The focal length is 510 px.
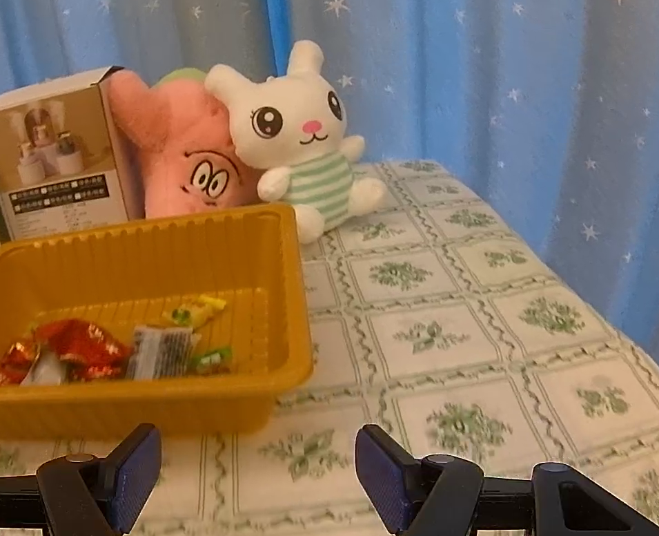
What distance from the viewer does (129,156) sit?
49.4 centimetres

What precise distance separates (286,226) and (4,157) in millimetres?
304

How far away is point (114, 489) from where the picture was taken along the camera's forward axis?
8.3 centimetres

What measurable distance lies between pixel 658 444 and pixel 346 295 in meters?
0.268

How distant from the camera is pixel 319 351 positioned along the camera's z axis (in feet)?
1.191

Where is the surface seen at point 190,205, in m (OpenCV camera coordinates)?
(-0.128, -0.059, 0.467)

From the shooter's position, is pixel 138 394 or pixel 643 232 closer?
pixel 138 394

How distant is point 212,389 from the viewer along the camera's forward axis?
243 mm

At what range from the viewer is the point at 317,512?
0.253 meters

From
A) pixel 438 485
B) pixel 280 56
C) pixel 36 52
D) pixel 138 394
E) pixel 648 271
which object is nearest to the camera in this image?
pixel 438 485

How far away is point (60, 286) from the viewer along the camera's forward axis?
0.417 metres

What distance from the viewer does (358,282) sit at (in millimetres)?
441

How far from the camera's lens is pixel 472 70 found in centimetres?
69.0

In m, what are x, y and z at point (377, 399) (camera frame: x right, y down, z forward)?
(0.032, 0.083, 0.323)

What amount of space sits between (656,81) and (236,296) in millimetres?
658

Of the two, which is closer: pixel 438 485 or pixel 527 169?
pixel 438 485

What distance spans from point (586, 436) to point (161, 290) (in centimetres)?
34.9

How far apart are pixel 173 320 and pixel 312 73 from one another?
277 mm

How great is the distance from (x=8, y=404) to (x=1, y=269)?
0.188 metres

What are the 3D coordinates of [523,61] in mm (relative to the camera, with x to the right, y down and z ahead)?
(286, -299, 669)

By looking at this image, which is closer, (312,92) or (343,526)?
(343,526)

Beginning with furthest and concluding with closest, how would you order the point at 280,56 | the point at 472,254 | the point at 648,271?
the point at 648,271
the point at 280,56
the point at 472,254

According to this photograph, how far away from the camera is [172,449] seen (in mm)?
291
